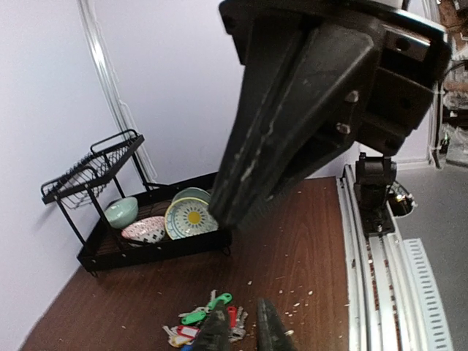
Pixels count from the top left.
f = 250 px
Prompt: Lateral offset direction of the red tag at <189, 332> relative to the TCP: left or right? Answer in a sentence.
Response: The red tag at <189, 332> is positioned to the gripper's left.

Prompt: Does pointing the jaws straight at the red tag at <189, 332> require an upward or a downward shift in the gripper camera image? Answer in a sentence.
Response: The gripper, to aim squarely at the red tag at <189, 332>, must move in the image down.

Prompt: Ignoring left-right and up-down, how far ahead of the fingers along the tool axis is the red tag at <189, 332>? Answer in a sentence.
Response: Counting only the direction the gripper points, the red tag at <189, 332> is ahead of the jaw tips by 15.4 centimetres.

